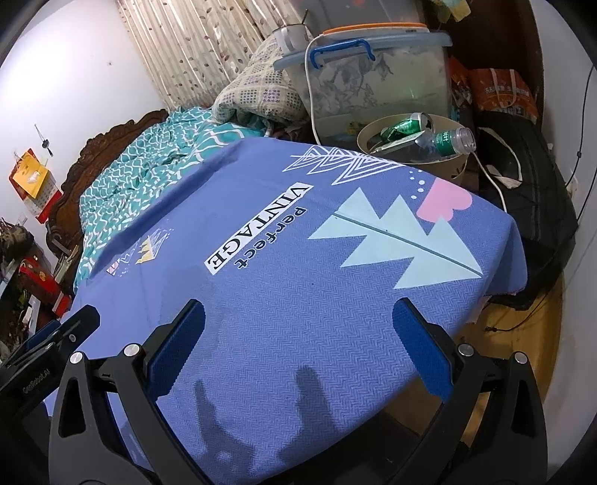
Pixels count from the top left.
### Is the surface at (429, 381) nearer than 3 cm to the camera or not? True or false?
False.

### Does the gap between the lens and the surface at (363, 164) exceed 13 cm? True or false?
True.

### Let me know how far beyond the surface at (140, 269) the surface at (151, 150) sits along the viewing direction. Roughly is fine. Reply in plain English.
From the camera, the surface at (151, 150) is more distant than the surface at (140, 269) by 117 cm.

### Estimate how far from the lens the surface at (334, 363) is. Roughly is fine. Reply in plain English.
The depth at the surface at (334, 363) is 15 cm.

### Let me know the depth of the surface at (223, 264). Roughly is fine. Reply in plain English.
The depth at the surface at (223, 264) is 26 cm.

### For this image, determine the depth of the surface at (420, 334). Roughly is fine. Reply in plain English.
Measured from the camera, the surface at (420, 334) is 8 cm away.

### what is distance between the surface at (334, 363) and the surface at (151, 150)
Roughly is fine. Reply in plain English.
The estimated distance from the surface at (151, 150) to the surface at (334, 363) is 204 cm.

